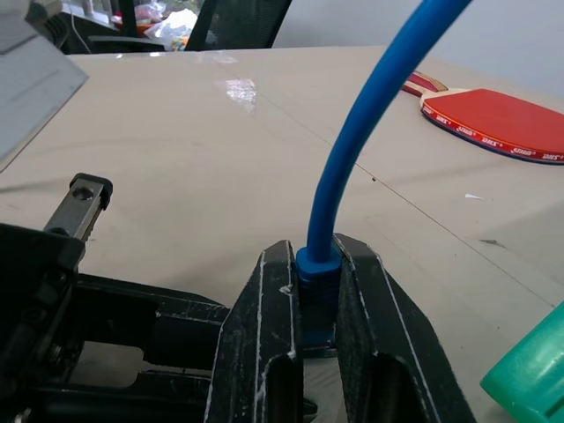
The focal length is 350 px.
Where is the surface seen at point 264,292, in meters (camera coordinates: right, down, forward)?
(-0.002, 0.016, 0.070)

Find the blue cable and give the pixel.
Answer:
(349, 138)

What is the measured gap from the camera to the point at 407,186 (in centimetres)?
24.8

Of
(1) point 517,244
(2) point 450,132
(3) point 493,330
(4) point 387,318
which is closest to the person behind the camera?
(4) point 387,318

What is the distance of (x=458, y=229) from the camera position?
21.1 cm

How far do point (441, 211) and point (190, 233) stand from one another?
15.9cm

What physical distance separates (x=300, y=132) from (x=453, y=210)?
5.59 inches

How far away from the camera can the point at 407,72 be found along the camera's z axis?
62 millimetres

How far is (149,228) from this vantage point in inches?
7.09

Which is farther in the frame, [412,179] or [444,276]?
[412,179]

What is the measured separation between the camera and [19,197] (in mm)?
190

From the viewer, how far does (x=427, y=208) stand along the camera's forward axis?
0.23 metres

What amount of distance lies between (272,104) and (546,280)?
0.891 feet

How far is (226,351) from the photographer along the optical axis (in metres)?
0.06

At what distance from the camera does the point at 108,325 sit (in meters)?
0.10

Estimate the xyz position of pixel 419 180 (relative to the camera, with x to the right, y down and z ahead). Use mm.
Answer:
(106, -23, 257)

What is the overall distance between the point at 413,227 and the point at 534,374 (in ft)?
0.37

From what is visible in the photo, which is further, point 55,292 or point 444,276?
point 444,276
